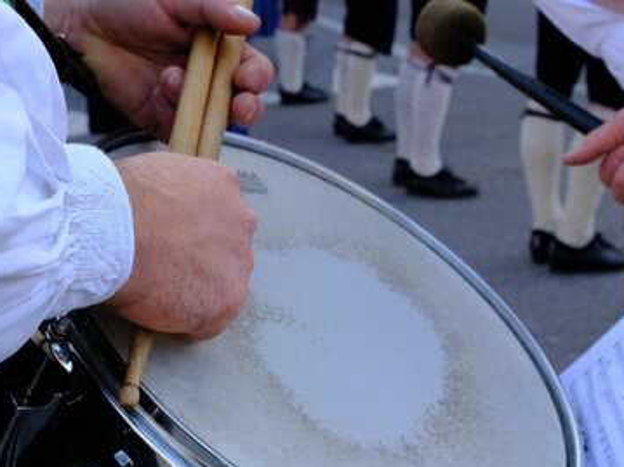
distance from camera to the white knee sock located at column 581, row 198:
3.5 metres
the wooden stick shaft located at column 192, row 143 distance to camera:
1.5 metres
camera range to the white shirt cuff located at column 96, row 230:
1.3 metres
